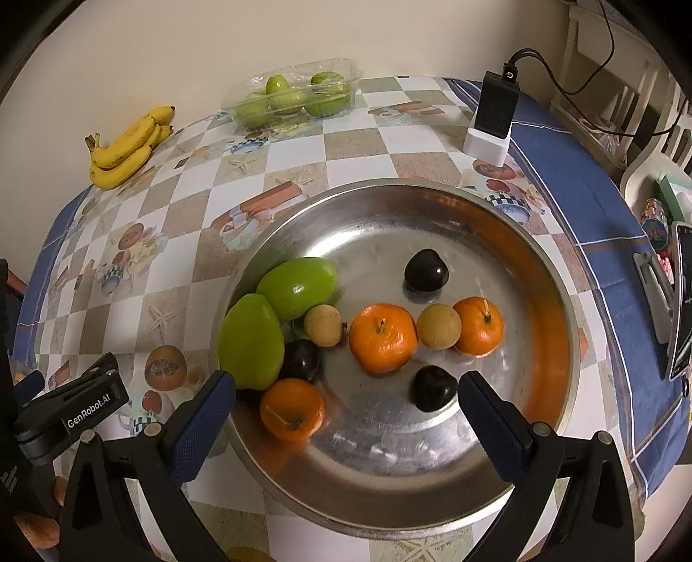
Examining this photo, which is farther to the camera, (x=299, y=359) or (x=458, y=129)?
(x=458, y=129)

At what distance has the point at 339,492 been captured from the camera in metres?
0.12

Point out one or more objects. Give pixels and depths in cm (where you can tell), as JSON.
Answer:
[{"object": "steel bowl", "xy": [536, 268], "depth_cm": 14.9}, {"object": "phone", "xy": [683, 303]}]

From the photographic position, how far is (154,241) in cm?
24.1

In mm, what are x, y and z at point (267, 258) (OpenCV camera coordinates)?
(-54, -27, 179)

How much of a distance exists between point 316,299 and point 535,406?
16.1 centimetres

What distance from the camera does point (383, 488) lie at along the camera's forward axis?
0.416 ft

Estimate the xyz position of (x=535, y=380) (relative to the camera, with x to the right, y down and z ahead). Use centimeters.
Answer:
(12.8, 5.6, 13.8)

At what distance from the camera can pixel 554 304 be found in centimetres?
13.7

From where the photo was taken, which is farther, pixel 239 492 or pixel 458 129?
pixel 458 129

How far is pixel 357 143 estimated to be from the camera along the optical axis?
261 mm

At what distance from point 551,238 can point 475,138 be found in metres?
0.13

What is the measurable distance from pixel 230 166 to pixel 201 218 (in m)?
0.08

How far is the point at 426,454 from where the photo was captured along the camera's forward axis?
5.40 inches

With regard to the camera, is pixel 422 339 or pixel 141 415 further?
pixel 141 415

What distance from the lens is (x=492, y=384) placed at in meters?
0.15

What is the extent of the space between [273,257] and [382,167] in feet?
0.47

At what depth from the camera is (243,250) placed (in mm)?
215
